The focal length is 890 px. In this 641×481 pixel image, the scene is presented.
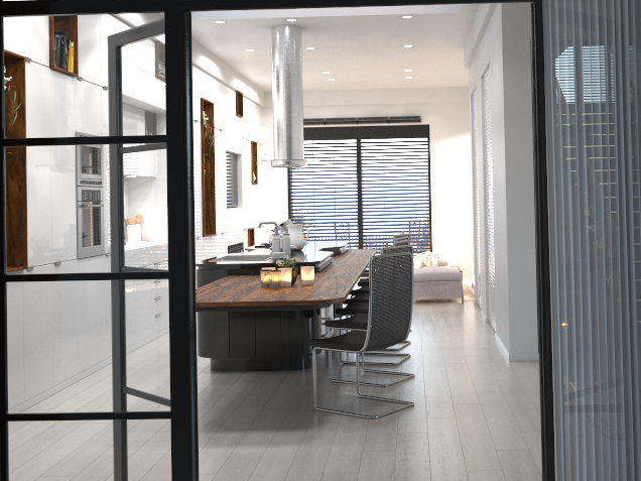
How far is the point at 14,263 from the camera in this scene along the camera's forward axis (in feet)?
11.4

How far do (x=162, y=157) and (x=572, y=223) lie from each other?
153 centimetres

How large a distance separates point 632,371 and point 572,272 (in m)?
0.40

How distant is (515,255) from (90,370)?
15.3 feet

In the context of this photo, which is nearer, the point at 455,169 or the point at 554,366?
the point at 554,366

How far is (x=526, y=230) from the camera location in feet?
24.2

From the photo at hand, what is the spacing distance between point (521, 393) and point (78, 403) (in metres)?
3.59

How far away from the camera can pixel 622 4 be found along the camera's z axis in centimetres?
297

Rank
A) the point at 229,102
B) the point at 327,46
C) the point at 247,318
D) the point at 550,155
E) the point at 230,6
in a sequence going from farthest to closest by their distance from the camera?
1. the point at 229,102
2. the point at 327,46
3. the point at 247,318
4. the point at 230,6
5. the point at 550,155

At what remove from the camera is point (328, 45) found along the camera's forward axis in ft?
37.0

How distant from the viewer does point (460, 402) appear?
600 centimetres

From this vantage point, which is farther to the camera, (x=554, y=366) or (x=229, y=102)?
(x=229, y=102)

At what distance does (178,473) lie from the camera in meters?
3.45

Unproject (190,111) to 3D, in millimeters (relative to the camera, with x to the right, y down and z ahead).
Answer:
(-487, -487, 3386)

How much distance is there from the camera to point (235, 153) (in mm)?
13827

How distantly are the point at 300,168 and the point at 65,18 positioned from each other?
12743 millimetres

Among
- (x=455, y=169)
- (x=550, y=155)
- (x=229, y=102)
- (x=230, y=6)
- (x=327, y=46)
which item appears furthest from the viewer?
(x=455, y=169)

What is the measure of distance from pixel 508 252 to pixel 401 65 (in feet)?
20.2

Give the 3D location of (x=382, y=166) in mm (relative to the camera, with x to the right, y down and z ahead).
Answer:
(1115, -1324, 16001)

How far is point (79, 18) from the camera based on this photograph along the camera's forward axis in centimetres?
342

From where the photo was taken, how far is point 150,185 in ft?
11.2

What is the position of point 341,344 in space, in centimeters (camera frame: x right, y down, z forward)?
(14, 66, 578)

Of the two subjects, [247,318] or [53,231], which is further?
[247,318]
